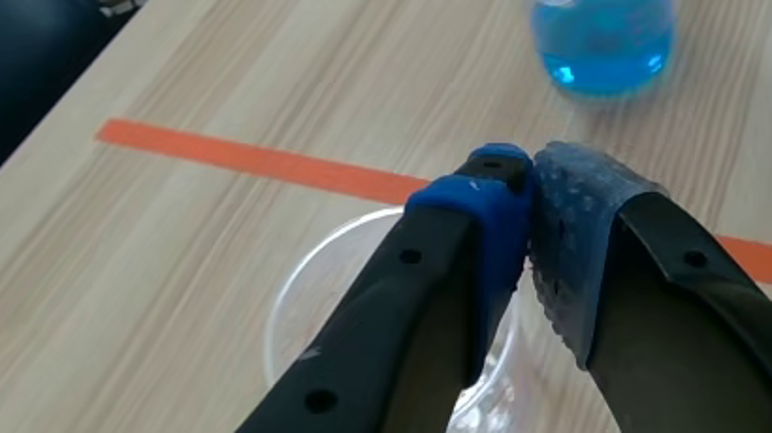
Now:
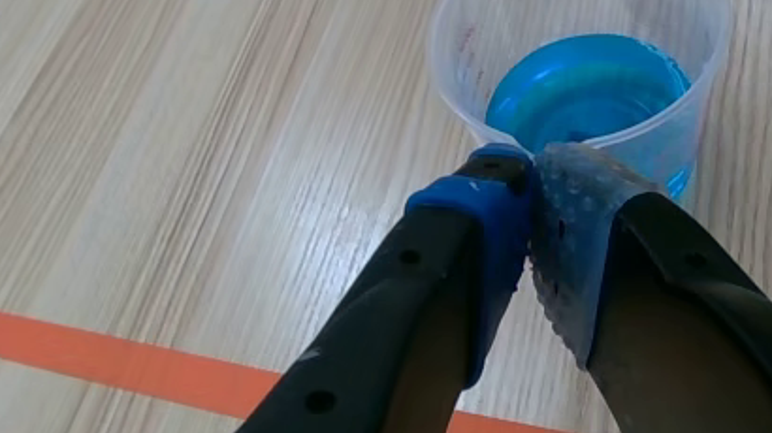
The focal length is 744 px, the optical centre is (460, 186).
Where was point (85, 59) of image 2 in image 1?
out of view
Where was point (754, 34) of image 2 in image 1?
out of view
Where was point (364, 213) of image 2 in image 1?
[441, 81]
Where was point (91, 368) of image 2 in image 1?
[242, 164]
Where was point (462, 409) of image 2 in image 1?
hidden
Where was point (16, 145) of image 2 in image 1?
[202, 37]
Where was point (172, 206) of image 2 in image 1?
[308, 74]
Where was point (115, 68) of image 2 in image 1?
out of view
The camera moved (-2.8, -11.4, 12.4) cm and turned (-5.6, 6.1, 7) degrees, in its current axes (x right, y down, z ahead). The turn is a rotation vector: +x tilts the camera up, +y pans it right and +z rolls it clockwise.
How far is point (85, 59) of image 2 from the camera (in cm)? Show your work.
Match in image 1: out of view, so can't triangulate
Depth ≈ 41.3 cm
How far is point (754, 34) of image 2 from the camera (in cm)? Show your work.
Match in image 1: out of view, so can't triangulate
Depth ≈ 31.4 cm
